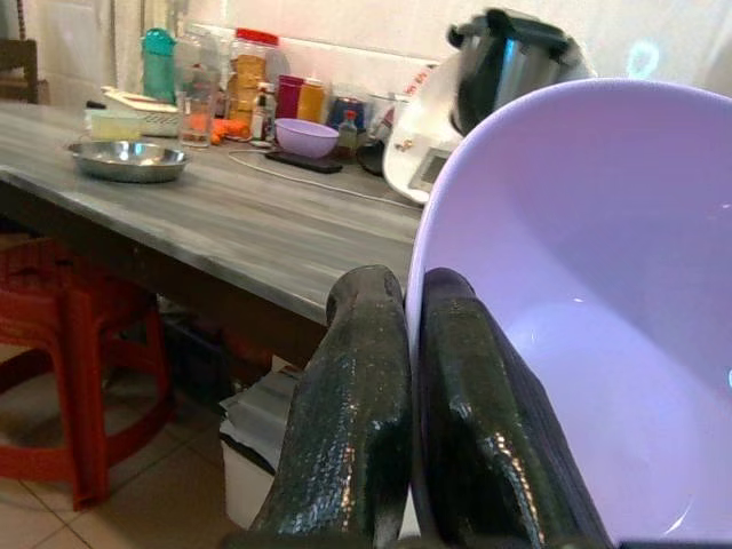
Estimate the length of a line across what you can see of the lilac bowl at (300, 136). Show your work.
True size ≈ 12.4 cm
Edges: (276, 131), (334, 145)
Size in the image = √((334 − 276)² + (145 − 131)²) = 60 px
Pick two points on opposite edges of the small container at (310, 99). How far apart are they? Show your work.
True size ≈ 9.2 cm
Edges: (307, 120), (315, 79)
Size in the image = √((315 − 307)² + (120 − 79)²) = 42 px
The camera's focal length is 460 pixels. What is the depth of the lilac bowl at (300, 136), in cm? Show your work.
Depth = focal length × true size / size in the image = 460 × 12.4 / 60 = 95.1 cm
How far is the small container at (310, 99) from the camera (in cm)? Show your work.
Depth = focal length × true size / size in the image = 460 × 9.2 / 42 = 100.8 cm
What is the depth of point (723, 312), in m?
0.131
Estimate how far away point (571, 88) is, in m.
0.103
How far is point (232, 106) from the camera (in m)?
1.148
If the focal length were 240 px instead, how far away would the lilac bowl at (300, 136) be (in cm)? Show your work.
Depth = focal length × true size / size in the image = 240 × 12.4 / 60 = 49.6 cm
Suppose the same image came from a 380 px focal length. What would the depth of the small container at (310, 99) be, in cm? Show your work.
Depth = focal length × true size / size in the image = 380 × 9.2 / 42 = 83.2 cm
